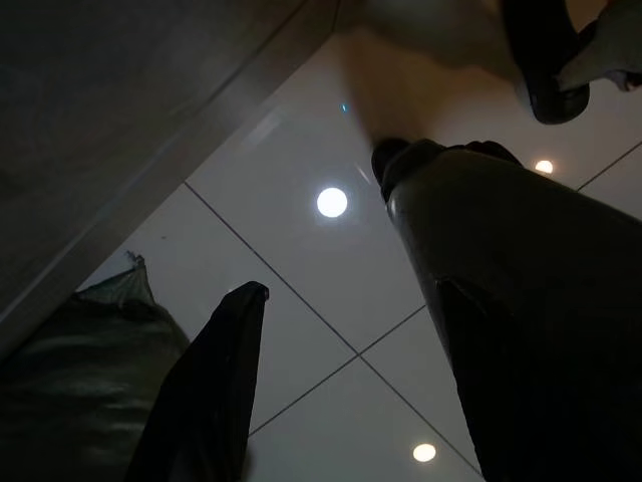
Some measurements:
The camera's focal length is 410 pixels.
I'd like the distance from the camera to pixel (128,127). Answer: About 0.191m.
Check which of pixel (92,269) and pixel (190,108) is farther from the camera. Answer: Probably pixel (92,269).
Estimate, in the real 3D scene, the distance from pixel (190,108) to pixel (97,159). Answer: I'd say 0.083m.
